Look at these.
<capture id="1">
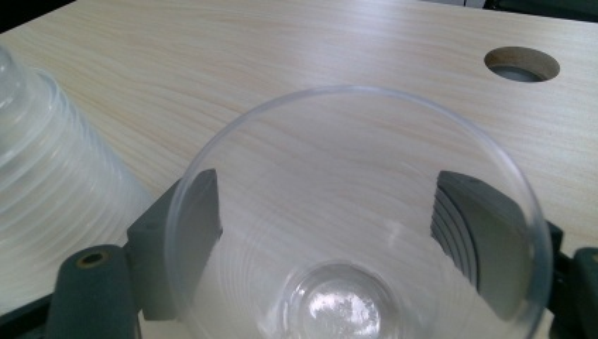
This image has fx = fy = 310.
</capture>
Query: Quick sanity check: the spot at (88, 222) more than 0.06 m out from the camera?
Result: yes
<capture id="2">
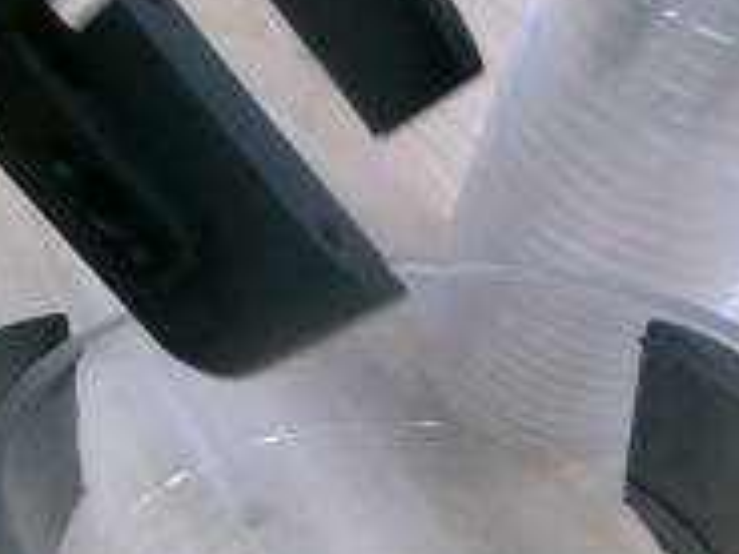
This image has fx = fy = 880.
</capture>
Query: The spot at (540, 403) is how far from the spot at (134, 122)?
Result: 0.148 m
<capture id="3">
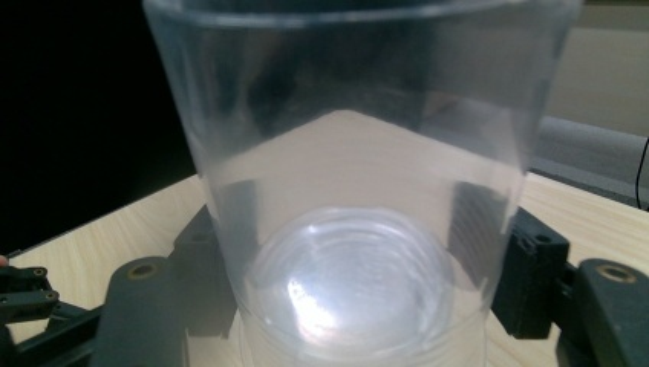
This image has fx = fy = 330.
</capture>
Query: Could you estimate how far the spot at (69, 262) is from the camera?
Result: 0.365 m
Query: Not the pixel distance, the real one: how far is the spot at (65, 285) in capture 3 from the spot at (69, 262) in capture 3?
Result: 0.036 m
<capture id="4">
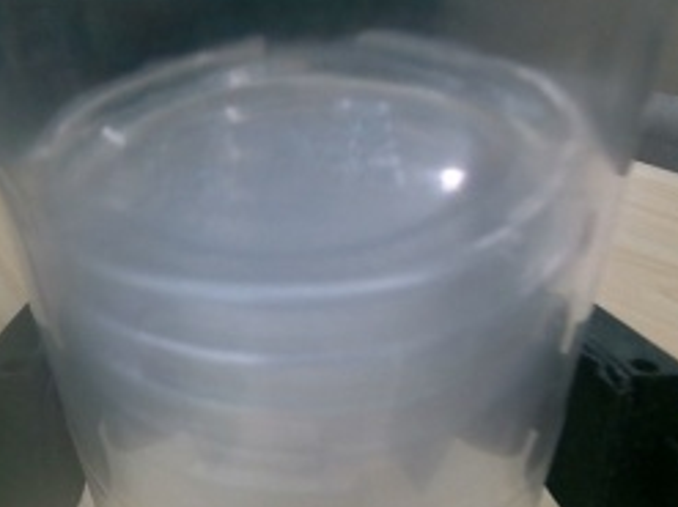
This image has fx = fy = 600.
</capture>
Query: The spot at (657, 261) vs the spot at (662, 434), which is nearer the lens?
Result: the spot at (662, 434)
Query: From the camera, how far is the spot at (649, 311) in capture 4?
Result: 0.303 m
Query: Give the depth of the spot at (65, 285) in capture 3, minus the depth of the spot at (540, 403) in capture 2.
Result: 0.132 m
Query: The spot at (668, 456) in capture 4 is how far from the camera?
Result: 0.076 m
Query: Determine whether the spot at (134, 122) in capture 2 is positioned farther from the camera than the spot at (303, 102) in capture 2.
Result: no
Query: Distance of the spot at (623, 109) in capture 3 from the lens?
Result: 1.228 m
